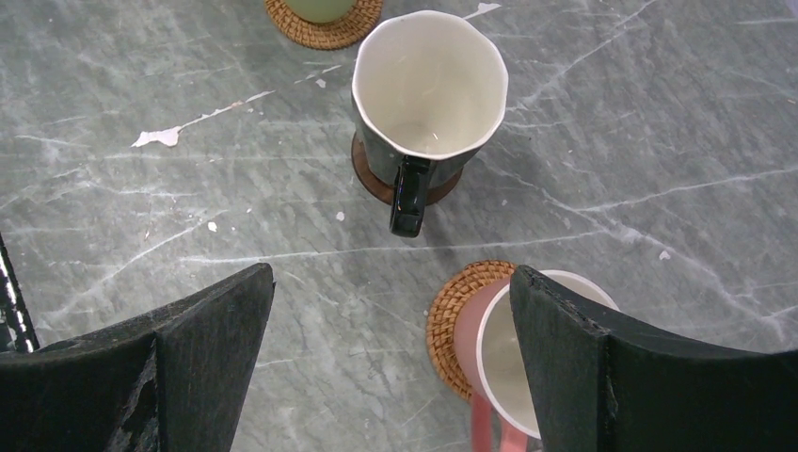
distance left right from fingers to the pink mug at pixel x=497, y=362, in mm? 74 millimetres to the right, roughly.
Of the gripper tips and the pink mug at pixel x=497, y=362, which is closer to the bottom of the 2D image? The pink mug at pixel x=497, y=362 is closer to the bottom edge than the gripper tips.
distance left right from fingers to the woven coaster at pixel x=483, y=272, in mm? 64 millimetres to the right, roughly.
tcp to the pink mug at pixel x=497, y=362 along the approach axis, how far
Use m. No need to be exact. 0.04 metres from the fingertips.
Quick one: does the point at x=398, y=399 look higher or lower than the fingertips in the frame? In the frame, the point at x=398, y=399 appears lower than the fingertips.
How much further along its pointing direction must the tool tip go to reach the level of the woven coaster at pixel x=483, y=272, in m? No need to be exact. Approx. 0.09 metres.
